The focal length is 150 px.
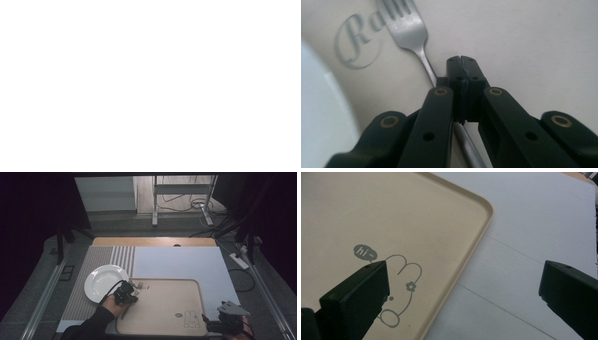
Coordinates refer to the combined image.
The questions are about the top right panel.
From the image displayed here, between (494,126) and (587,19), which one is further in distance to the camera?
(587,19)

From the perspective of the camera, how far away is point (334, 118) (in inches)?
3.68

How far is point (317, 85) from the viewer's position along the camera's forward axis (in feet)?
0.307

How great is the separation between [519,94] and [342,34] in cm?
13.6

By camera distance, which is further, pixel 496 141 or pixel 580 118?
pixel 580 118

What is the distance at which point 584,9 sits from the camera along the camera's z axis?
5.20 inches

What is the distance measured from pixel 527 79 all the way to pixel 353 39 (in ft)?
0.434

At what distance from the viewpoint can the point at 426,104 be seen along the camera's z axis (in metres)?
0.070

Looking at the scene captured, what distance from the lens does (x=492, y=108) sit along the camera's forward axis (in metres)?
0.069

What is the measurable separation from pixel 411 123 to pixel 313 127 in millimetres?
71

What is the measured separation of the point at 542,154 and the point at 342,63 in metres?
0.120

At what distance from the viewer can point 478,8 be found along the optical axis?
11.8cm

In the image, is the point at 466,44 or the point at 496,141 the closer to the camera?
the point at 496,141

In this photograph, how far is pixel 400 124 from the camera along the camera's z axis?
2.45 inches

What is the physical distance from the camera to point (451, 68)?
3.64 inches

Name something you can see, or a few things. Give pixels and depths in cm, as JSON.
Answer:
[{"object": "fork", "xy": [412, 34], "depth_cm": 11.0}]

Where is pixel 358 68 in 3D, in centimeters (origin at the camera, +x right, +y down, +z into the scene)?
(-6.1, -1.0, 10.3)

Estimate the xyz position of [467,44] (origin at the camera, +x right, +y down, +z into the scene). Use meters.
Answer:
(0.014, -0.030, 0.115)
